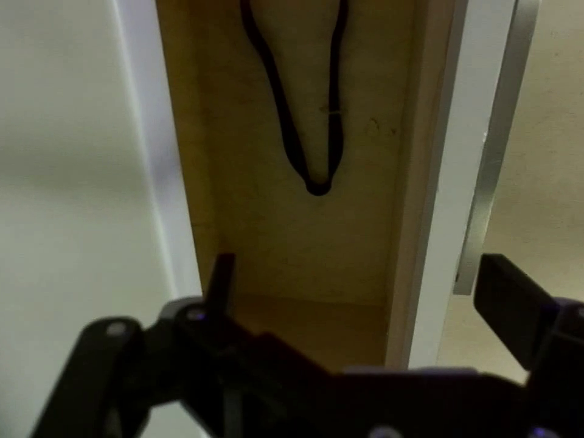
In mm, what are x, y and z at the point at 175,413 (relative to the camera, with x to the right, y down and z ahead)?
(-86, 143, 323)

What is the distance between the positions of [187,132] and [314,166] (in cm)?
11.6

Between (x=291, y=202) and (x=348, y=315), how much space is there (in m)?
0.13

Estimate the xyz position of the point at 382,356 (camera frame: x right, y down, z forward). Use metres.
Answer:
(0.084, 0.129, 0.420)

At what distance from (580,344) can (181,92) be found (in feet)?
1.13

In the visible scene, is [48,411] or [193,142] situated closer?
[48,411]

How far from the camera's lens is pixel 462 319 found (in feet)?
1.49

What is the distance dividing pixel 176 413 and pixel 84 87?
0.780ft

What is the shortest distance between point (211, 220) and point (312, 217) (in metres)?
0.10

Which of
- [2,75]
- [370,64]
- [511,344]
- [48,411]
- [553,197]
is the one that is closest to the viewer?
[48,411]

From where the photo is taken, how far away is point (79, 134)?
0.21m

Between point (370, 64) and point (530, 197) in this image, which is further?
point (530, 197)

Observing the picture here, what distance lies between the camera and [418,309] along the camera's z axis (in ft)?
0.97

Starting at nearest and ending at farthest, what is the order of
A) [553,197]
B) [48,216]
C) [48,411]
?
[48,411] → [48,216] → [553,197]

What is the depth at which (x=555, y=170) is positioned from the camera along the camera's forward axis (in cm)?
36.8

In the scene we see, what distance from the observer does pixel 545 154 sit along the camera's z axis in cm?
36.3

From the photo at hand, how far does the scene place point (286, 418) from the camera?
0.261ft

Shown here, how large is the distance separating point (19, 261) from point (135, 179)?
106 millimetres

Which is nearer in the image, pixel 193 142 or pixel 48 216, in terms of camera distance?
pixel 48 216

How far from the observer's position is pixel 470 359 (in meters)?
0.48

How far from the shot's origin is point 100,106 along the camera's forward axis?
0.665ft

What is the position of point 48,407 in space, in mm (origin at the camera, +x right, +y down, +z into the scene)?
(-46, 35, 82)

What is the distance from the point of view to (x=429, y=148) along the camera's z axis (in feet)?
0.83
